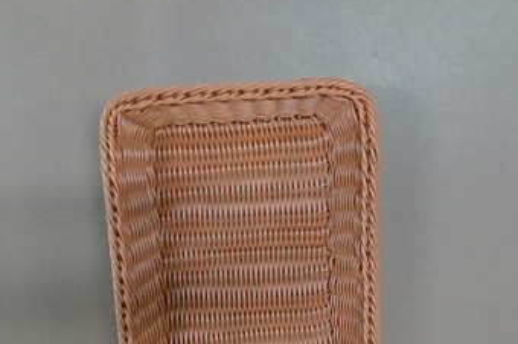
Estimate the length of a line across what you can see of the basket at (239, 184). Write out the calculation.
Actual size ~ 24.1 cm
Edge pixels: (112, 269), (376, 256)
Size in pixels = sqrt((376 - 112)**2 + (269 - 256)**2) = 264 px
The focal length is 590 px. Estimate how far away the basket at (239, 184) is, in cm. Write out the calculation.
Distance from the camera = focal length * actual size / size in pixels = 590 * 24.1 / 264 = 53.9 cm
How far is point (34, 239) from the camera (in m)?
0.592
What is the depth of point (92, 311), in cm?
60.6
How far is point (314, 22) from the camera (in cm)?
55.6
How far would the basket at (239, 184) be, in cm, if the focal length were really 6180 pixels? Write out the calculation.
Distance from the camera = focal length * actual size / size in pixels = 6180 * 24.1 / 264 = 564.2 cm
